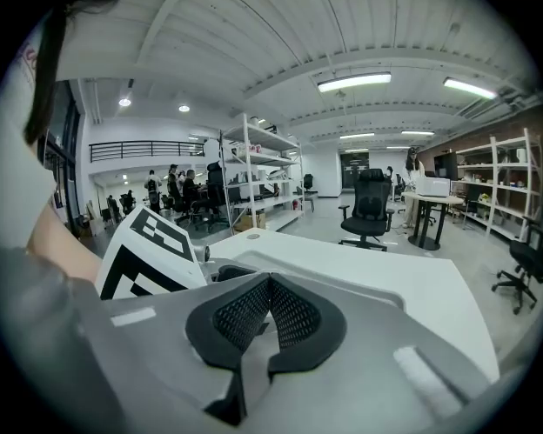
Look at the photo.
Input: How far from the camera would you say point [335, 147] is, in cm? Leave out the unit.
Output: 384.3
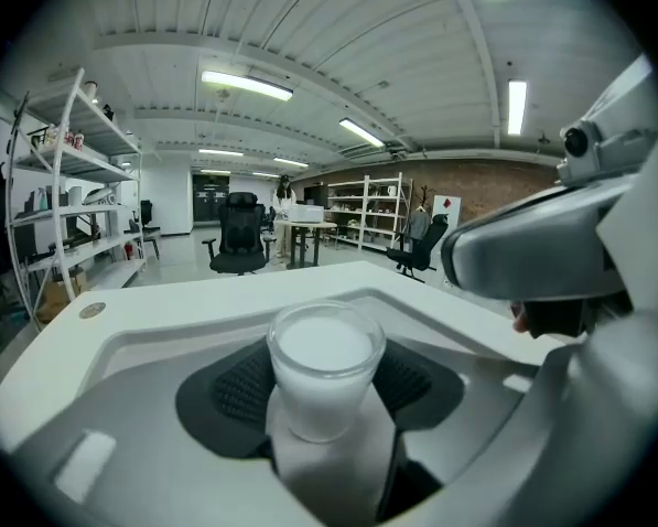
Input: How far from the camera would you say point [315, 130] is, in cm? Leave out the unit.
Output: 241.6
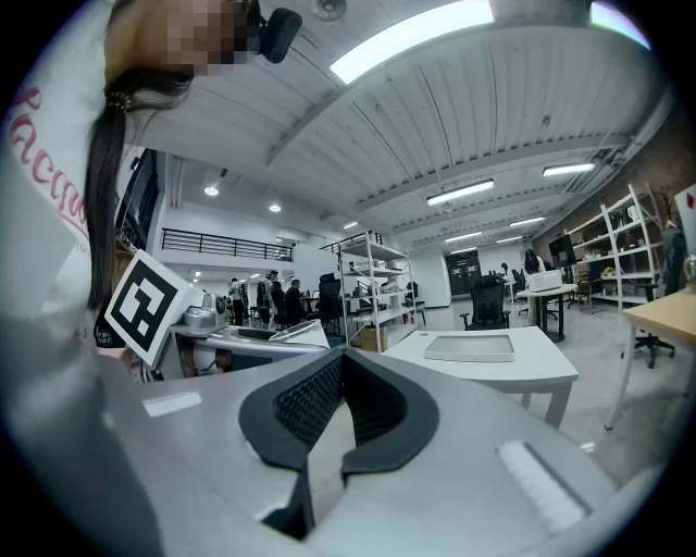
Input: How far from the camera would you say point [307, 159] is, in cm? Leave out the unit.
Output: 145.7
